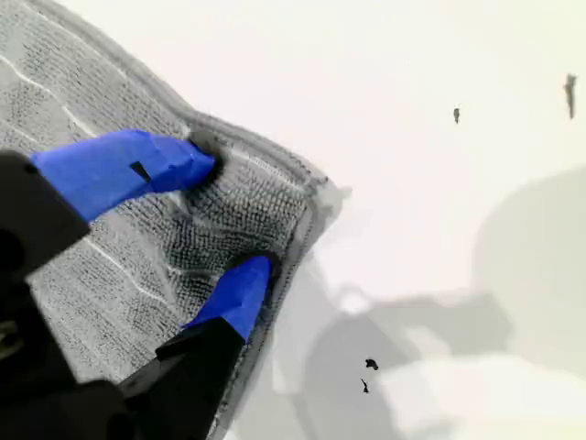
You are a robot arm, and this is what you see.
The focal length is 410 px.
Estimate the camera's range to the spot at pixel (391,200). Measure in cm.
11 centimetres
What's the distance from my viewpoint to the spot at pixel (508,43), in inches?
4 inches
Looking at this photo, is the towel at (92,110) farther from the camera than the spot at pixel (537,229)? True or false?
true
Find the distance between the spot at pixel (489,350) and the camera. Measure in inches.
4 inches
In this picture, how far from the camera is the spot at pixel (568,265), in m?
0.09 metres
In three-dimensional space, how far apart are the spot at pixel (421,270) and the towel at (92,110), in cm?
12 centimetres
